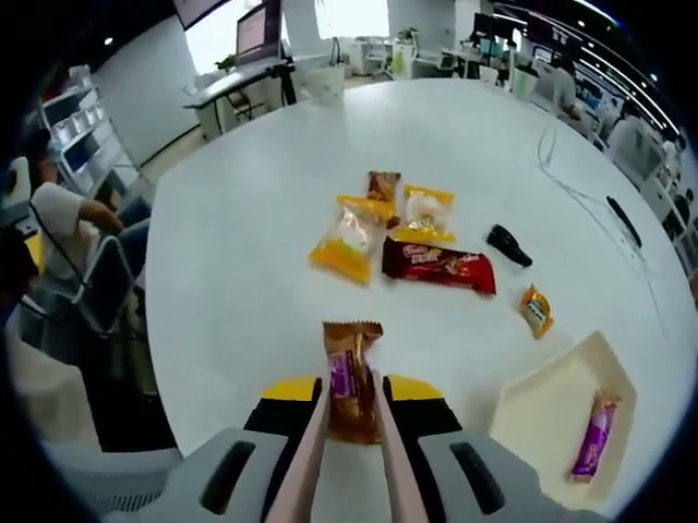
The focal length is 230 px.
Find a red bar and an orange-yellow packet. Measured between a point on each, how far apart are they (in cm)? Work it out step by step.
Red bar: at (437, 265), depth ~ 16.7 cm
Orange-yellow packet: at (347, 241), depth ~ 17.8 cm
Offset across the image ~ 7.1 cm
Depth offset = 17.8 - 16.7 = 1.1 cm
Total distance = sqrt(offset across the image**2 + depth offset**2) = sqrt(7.1**2 + 1.1**2) = 7.2 cm
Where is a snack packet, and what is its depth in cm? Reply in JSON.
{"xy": [350, 376], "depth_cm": 12.0}
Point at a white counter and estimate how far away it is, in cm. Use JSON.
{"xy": [240, 272], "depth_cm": 19.5}
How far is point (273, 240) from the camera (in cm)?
21.0
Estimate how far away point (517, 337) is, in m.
0.142
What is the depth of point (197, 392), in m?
0.139
